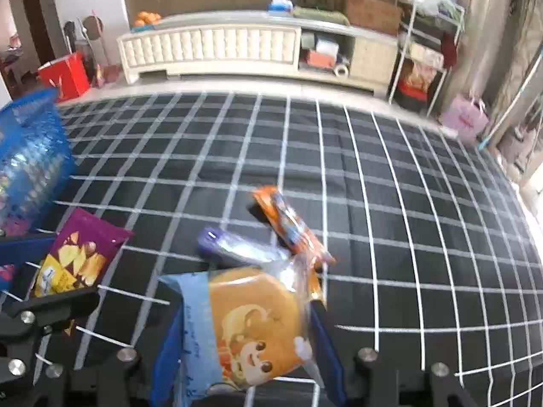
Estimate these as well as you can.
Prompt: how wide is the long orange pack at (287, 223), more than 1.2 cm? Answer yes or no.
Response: Yes.

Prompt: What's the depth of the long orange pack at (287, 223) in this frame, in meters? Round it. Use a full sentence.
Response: Seen from the camera, the long orange pack at (287, 223) lies at a depth of 0.23 m.

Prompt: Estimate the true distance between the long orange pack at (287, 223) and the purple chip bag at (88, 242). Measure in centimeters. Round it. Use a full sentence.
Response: distance from the long orange pack at (287, 223) to the purple chip bag at (88, 242) is roughly 16 cm

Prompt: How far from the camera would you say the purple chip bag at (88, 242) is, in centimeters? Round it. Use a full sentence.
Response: The purple chip bag at (88, 242) lies at roughly 14 cm from the camera.

